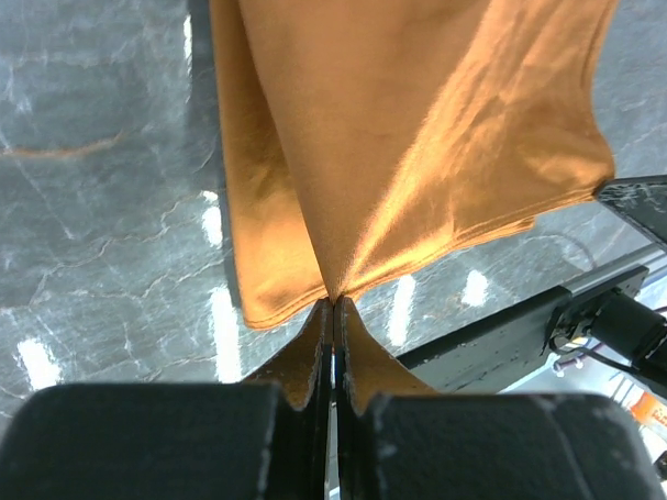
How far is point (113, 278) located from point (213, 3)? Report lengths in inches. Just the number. 4.4
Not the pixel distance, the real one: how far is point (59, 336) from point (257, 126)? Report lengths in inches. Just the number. 4.6
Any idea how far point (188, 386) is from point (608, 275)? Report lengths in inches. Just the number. 22.1
